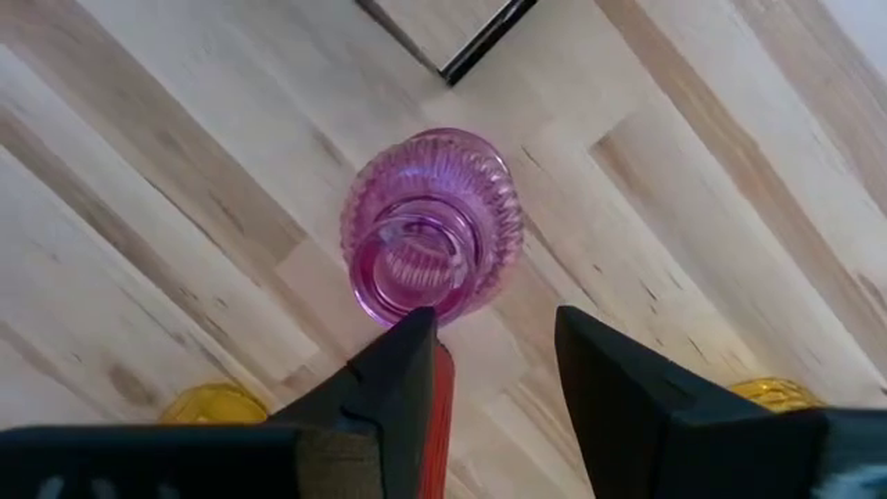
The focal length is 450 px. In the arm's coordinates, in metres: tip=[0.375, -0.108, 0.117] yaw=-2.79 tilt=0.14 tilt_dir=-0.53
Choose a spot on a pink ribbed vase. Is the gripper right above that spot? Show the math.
Pink ribbed vase: pixel (433, 228)
Going straight down, the gripper lands at: (497, 294)
Offset right in the picture ≈ -0.018 m
Offset up in the picture ≈ 0.020 m
Picture right, in the arm's axes = (cos(yaw), sin(yaw)) = (cos(-2.79), sin(-2.79)) = (-0.939, -0.344)
Picture up, in the arm's axes = (-sin(yaw), cos(yaw)) = (0.344, -0.939)
Move = offset right × picture right + offset up × picture up = -0.018 × (-0.939, -0.344) + 0.020 × (0.344, -0.939) = (0.024, -0.013) m
Target = tip + move = (0.375, -0.108) + (0.024, -0.013) = (0.399, -0.121) m
Distance to move = √(0.024² + (-0.013)²) = 0.027 m
Lined up (within 0.02 m)? 0.027 ≥ 0.02, so no
